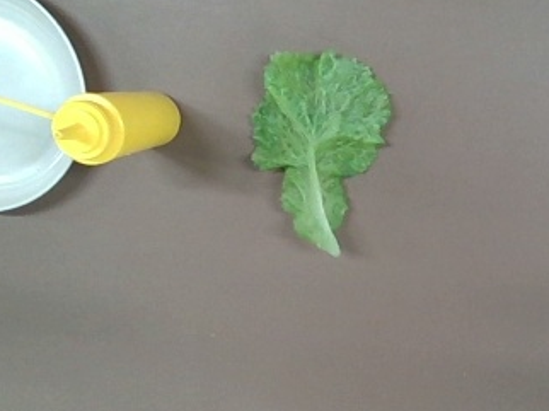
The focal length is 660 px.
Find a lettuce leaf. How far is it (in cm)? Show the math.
Location: (323, 111)
Opposite edges: (283, 207), (345, 57)
Apparent span = √((345 - 283)² + (207 - 57)²) = 162 px
Real span ≈ 13.8 cm
Distance from the camera = focal length · real span / apparent span = 660 · 13.8 / 162 = 56.2 cm
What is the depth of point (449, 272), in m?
0.600
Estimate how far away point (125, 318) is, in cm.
61.5
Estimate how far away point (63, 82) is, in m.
0.565
